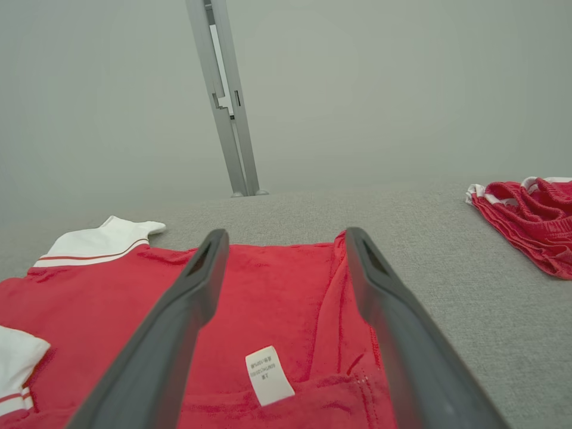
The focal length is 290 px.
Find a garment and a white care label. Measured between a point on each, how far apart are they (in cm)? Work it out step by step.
Garment: at (566, 219), depth ≈ 26.9 cm
White care label: at (272, 388), depth ≈ 18.7 cm
Gap in the image plane ≈ 29.8 cm
Depth gap = 26.9 − 18.7 = 8.2 cm
Straight-line distance = √(gap in the image plane² + depth gap²) = √(29.8² + 8.2²) = 30.9 cm
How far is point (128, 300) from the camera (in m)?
0.30
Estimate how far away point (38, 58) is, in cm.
69.4
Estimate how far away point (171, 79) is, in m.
0.70
